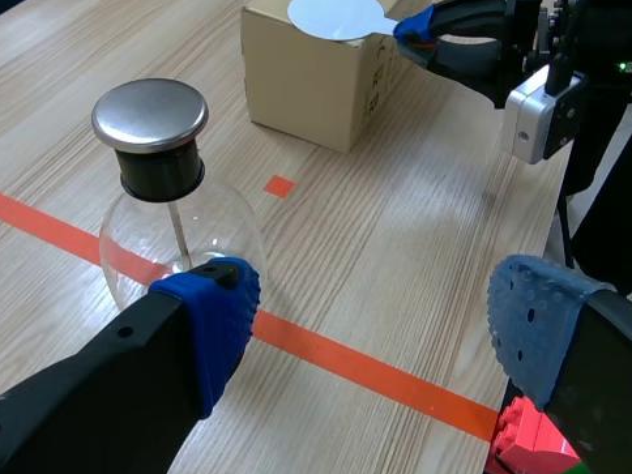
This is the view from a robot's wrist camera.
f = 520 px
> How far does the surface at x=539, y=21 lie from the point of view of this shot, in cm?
About 31.9 centimeters.
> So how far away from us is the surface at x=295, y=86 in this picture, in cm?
About 41.6 centimeters.
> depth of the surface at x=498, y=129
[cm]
About 46.5 centimeters.
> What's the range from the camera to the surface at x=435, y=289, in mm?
About 357 millimeters.
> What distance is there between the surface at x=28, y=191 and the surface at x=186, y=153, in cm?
About 23.9 centimeters.
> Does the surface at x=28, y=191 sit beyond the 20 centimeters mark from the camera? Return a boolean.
True
